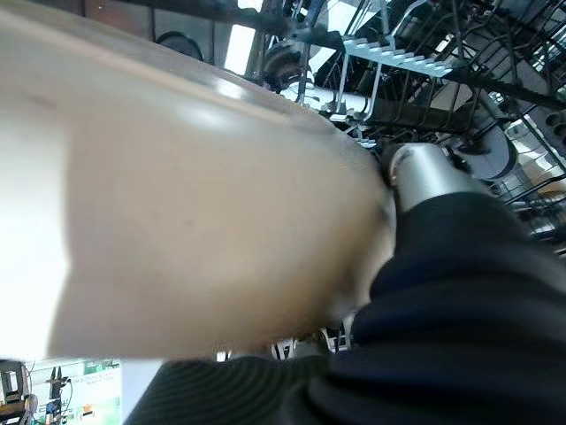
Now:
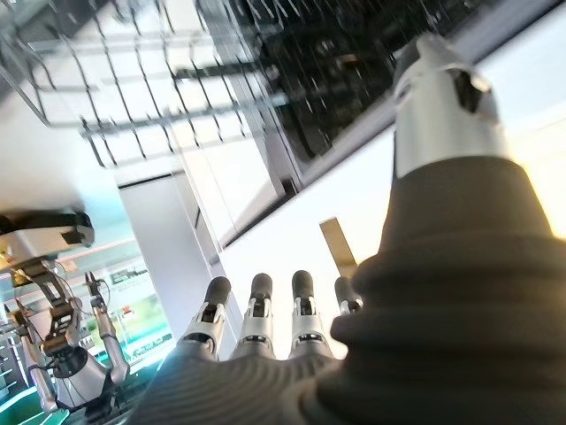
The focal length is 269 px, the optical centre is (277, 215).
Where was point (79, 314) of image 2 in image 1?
[30, 418]
